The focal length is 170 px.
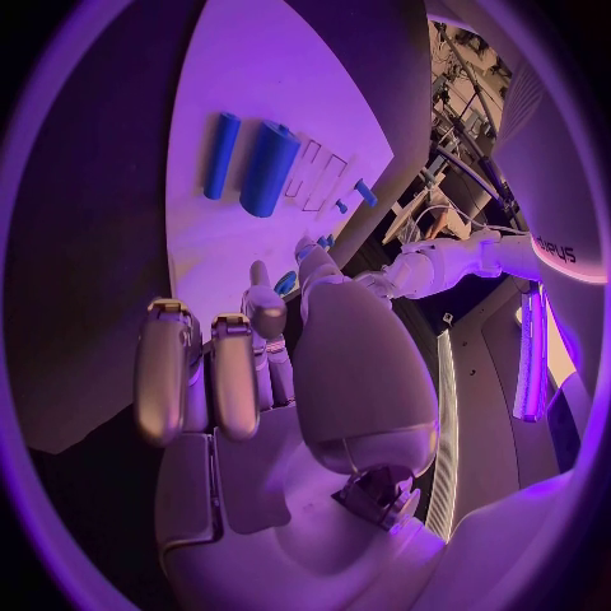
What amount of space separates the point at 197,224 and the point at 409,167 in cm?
58.5

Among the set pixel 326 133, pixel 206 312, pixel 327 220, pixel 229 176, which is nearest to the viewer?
pixel 229 176

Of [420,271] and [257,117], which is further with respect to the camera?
[420,271]

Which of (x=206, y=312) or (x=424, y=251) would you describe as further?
(x=424, y=251)

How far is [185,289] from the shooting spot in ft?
0.547

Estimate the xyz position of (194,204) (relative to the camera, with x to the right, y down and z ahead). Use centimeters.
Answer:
(-8.5, -6.4, 11.1)

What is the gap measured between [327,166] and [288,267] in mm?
199

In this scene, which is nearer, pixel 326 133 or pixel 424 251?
pixel 326 133

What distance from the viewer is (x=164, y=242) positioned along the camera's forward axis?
4.48 inches

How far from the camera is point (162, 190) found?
0.086 metres

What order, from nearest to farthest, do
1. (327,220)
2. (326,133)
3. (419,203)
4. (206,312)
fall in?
(326,133) → (206,312) → (327,220) → (419,203)

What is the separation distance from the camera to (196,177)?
9.7cm

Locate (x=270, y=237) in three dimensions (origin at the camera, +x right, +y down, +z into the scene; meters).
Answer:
(-0.042, -0.073, 0.224)

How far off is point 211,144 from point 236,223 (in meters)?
0.076

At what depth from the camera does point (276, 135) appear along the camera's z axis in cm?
9.3

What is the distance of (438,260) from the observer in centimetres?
32.5

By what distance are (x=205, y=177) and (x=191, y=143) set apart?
0.027 meters

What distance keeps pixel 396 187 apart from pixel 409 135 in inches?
8.85

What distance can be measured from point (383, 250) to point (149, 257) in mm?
2752

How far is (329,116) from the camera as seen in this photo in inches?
5.03

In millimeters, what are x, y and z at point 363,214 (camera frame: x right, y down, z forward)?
(180, -208, 446)

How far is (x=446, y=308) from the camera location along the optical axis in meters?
2.377

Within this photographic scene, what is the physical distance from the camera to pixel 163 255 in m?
0.121
